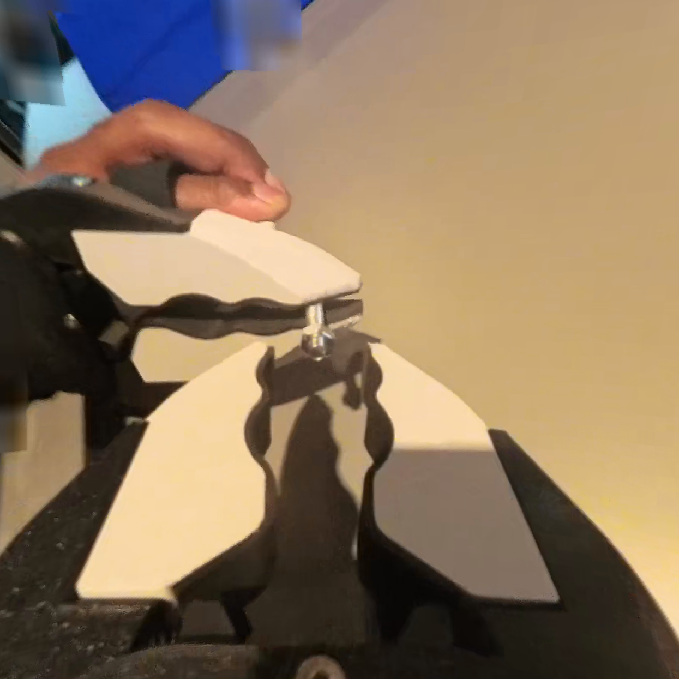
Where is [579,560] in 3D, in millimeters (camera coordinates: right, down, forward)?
(36, 34, 65)

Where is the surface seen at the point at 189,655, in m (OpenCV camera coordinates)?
(-0.018, 0.037, 0.047)

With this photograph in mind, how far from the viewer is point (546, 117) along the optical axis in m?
0.236

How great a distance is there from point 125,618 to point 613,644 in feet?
0.208

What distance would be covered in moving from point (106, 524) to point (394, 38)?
359mm

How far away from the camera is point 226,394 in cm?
9.8

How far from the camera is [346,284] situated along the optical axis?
0.146 metres

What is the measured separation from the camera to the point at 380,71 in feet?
1.028

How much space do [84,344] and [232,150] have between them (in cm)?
9.1

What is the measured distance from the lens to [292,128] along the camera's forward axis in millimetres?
323

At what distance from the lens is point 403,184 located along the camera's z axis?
252mm

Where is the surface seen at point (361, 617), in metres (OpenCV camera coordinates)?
(0.007, 0.100, 0.150)

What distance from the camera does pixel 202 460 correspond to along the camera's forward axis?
7.9cm

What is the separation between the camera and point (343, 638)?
0.148 m

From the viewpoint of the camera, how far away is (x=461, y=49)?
11.43 inches
